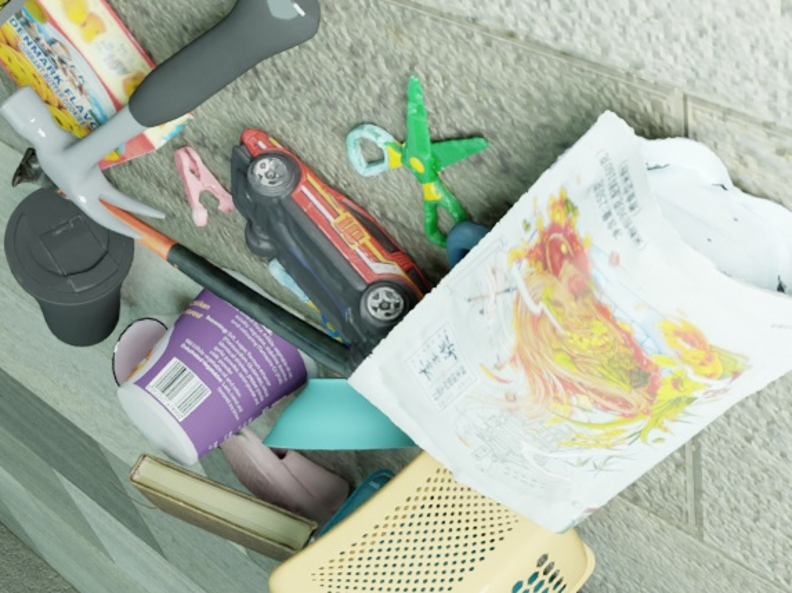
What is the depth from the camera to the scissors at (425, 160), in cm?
67.0
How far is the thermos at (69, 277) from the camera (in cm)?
113.4
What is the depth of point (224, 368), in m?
0.94
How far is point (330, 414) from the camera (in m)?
0.88
